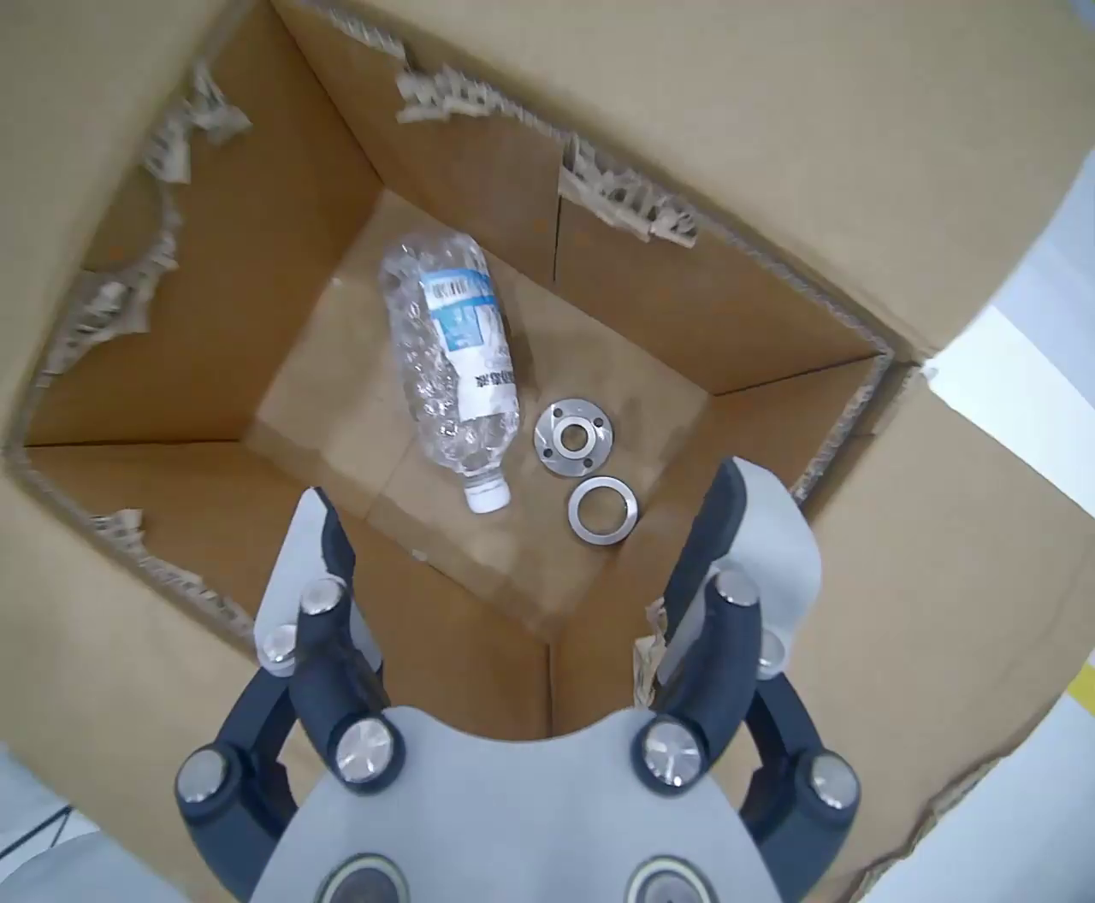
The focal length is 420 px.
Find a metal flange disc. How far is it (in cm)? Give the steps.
Location: (572, 439)
Opposite edges: (573, 398), (573, 478)
Apparent size = 478 − 398 = 80 px
Actual size ≈ 5.9 cm
Depth = focal length × actual size / apparent size = 420 × 5.9 / 80 = 31.0 cm
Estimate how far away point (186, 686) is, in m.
0.165
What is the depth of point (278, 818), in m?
0.066
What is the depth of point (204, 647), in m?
0.168
